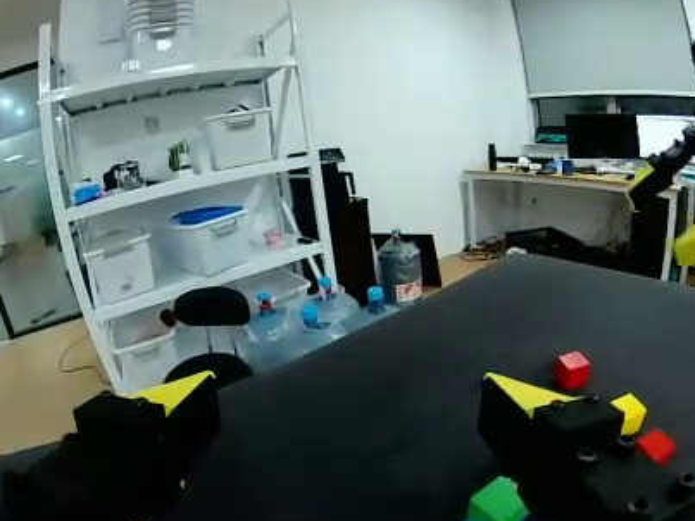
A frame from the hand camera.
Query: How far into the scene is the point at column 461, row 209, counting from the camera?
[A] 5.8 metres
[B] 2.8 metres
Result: B
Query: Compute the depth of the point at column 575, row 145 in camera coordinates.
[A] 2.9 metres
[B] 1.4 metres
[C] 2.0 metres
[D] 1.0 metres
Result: C
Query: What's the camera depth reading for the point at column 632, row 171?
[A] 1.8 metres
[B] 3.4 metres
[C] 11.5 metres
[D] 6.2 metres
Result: A
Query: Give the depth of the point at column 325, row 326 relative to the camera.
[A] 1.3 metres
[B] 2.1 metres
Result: A
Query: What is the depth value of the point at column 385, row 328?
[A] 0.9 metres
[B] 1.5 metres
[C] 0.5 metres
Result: C
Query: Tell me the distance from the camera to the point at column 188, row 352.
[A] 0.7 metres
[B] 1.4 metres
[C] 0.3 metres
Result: B
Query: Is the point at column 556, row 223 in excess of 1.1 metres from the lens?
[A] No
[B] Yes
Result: B
